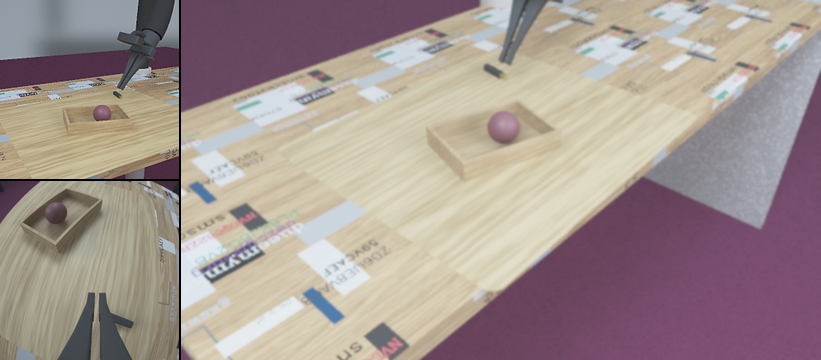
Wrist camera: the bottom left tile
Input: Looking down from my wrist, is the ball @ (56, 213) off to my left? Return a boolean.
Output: True
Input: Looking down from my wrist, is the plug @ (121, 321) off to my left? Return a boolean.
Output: False
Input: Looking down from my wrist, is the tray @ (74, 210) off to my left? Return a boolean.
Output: True
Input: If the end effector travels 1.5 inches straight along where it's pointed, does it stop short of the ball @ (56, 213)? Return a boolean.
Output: True
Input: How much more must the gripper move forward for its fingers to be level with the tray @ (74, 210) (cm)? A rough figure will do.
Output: 14 centimetres
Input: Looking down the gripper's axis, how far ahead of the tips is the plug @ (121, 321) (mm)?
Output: 6 millimetres
